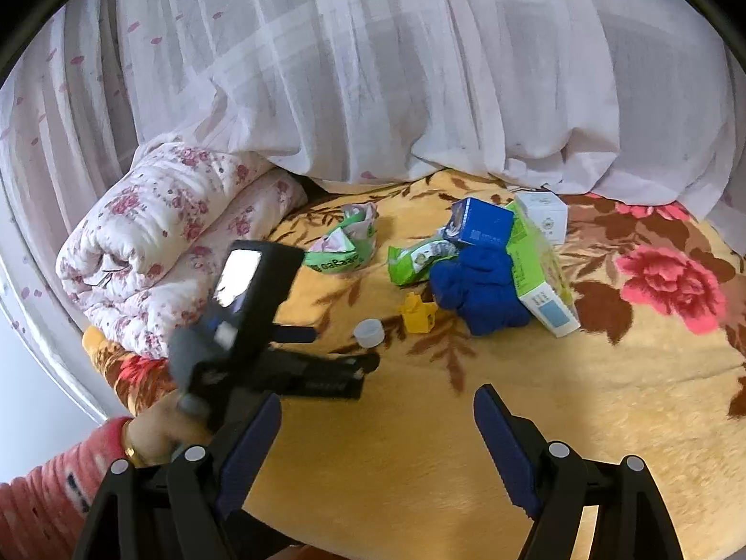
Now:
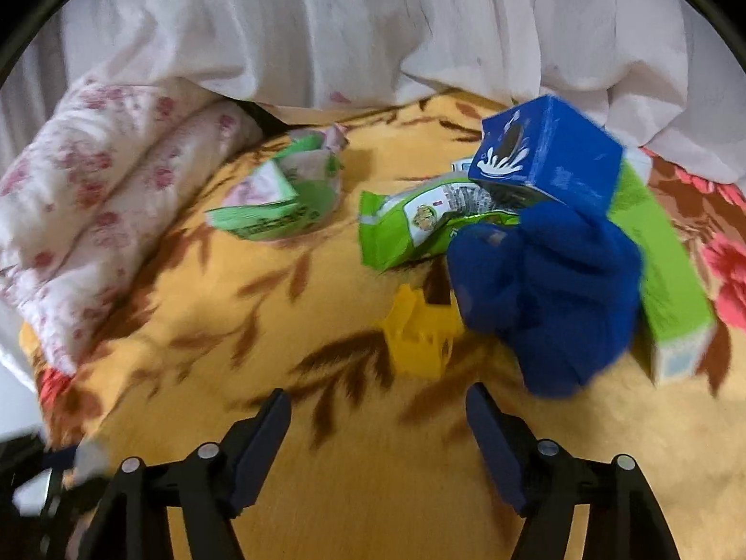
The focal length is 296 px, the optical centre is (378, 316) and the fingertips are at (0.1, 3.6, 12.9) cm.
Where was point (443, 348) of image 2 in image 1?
[428, 318]
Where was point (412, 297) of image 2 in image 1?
[415, 298]
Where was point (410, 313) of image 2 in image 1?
[414, 305]
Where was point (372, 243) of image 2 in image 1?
[394, 273]
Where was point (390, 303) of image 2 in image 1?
[404, 301]
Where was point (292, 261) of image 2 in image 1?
[349, 285]
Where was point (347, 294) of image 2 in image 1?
[382, 300]
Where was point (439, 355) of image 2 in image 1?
[426, 320]
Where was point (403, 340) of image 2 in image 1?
[410, 315]
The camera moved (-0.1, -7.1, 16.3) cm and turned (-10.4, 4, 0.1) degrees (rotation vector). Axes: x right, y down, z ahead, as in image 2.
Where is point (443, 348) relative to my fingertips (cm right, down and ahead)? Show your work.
Match in image 1: (428, 318)
Lens distortion: small
Without the rotation = (428, 318) rotated by (10.4, -4, -0.1) degrees = (407, 264)
Shift in y = 264 - 348 = -84 px
Pixels from centre = 264 - 316 = -52 px
Depth = (focal length * move down - pixels from centre * move ahead) / shift = (296 * (-7.1) - (-52) * 16.3) / (-84) = (-2101.6 - (-847.6)) / (-84) = -1254 / (-84) = 14.9 cm
Right of the camera: about 3.4 cm
Down from the camera: about 1.7 cm
Offset = (right, down, depth) - fingertips = (3.4, 1.7, 14.9) - (0.1, 3.6, 12.9) = (3.3, -1.9, 2.0) cm
Is that point where the fingertips would close? no
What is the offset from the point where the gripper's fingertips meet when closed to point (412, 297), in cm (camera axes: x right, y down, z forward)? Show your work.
Match in image 1: (415, 298)
Lens distortion: small
Without the rotation = (415, 298) rotated by (10.4, -4, -0.1) degrees = (395, 243)
Shift in y = 243 - 297 = -54 px
Pixels from centre = 243 - 316 = -73 px
Depth = (focal length * move down - pixels from centre * move ahead) / shift = (296 * (-7.1) - (-73) * 16.3) / (-54) = (-2101.6 - (-1189.9)) / (-54) = -911.7 / (-54) = 16.9 cm
Right of the camera = (x - centre x) * depth / focal length = (412 - 378) * 16.9 / 296 = 1.9 cm
Down from the camera = (y - centre y) * depth / focal length = (297 - 316) * 16.9 / 296 = -1.1 cm
Offset = (right, down, depth) - fingertips = (1.9, -1.1, 16.9) - (0.1, 3.6, 12.9) = (1.8, -4.7, 4.0) cm
Is that point where the fingertips would close? no
